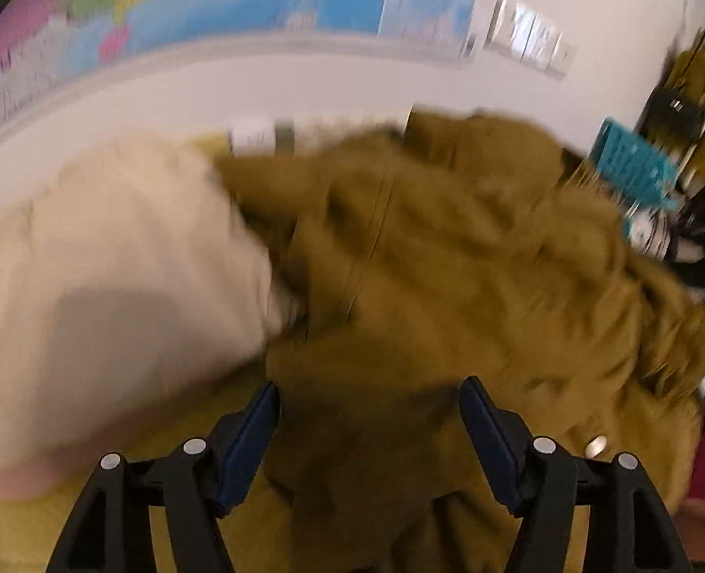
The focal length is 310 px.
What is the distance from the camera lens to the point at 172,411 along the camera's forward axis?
14.7cm

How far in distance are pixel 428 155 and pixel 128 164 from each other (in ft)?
0.955

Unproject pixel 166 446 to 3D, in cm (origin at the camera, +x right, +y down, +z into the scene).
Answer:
(-10.6, 8.7, 13.7)

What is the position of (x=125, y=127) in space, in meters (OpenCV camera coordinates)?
(-0.245, -0.172, 0.240)

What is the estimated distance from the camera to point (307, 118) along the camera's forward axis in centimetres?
33.6

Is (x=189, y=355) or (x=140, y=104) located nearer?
(x=189, y=355)

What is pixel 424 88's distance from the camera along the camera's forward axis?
1.192ft

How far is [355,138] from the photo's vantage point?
311 millimetres

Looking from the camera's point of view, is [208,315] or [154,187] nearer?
[208,315]

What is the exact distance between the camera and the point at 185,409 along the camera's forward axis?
15.2cm

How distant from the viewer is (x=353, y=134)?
0.361 metres

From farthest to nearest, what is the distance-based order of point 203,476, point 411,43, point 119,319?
point 411,43 > point 119,319 > point 203,476

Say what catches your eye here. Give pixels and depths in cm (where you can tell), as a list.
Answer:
- mustard-brown jacket (445,269)
- cream garment (113,269): 13.6 cm
- teal basket (633,162)

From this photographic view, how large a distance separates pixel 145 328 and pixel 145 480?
9.1 cm

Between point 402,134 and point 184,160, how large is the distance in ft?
0.804

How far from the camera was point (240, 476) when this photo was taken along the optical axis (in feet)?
0.235

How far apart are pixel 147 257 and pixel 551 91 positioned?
2.231ft

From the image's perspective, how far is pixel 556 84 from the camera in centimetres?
42.5
